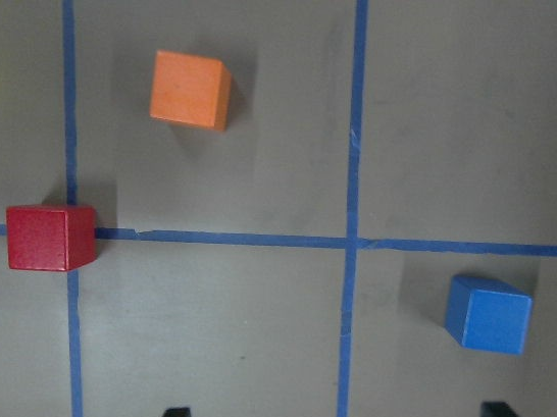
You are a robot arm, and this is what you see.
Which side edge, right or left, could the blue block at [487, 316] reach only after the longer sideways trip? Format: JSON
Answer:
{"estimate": "left"}
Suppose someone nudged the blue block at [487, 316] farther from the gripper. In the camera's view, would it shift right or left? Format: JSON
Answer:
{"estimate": "right"}
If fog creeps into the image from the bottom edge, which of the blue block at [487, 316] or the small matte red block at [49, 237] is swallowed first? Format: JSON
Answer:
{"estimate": "the blue block"}
